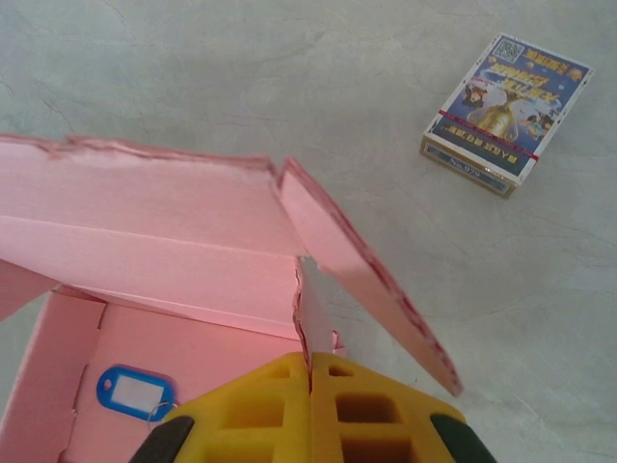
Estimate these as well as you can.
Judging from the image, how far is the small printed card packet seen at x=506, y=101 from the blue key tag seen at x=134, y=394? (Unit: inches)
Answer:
approx. 11 inches
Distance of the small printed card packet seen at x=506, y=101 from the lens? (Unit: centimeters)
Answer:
approx. 22 centimeters
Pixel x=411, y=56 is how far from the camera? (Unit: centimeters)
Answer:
approx. 26 centimeters
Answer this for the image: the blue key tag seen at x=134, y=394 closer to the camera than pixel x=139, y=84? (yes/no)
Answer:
yes
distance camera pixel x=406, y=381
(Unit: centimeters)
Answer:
approx. 19 centimeters
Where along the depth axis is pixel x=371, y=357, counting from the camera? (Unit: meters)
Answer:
approx. 0.20 meters
